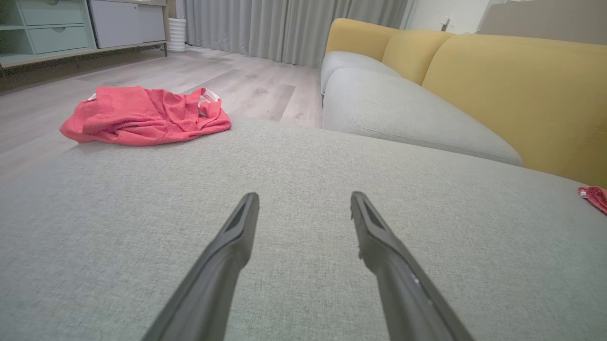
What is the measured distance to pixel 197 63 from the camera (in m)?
2.438

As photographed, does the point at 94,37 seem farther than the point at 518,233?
Yes

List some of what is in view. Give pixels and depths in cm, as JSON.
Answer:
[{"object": "garment", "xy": [142, 116], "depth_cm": 32.1}]

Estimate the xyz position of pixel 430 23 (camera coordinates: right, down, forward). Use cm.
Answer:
(123.0, -151.9, 216.7)

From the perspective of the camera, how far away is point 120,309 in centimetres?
15.2

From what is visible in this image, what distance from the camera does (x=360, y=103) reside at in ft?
2.531

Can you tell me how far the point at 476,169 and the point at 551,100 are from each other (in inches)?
21.80

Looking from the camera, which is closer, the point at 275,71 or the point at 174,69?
the point at 174,69

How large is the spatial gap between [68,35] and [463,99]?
2.358 meters

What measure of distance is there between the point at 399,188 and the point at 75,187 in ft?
1.197

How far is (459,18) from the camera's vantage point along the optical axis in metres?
1.702

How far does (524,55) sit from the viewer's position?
77.9cm

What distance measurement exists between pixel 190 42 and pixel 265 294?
4.122m

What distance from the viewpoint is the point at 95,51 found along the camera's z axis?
1.611 metres

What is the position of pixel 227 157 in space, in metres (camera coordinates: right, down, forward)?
(-0.099, -0.032, 0.306)

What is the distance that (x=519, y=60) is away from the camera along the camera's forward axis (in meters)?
0.790

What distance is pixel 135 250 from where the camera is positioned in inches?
7.22

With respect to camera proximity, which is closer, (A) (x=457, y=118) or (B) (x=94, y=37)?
(A) (x=457, y=118)
